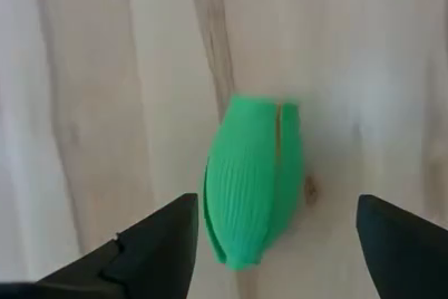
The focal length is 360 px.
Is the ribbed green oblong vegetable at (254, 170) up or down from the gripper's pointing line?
down
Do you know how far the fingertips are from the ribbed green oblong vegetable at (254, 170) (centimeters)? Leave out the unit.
8.1
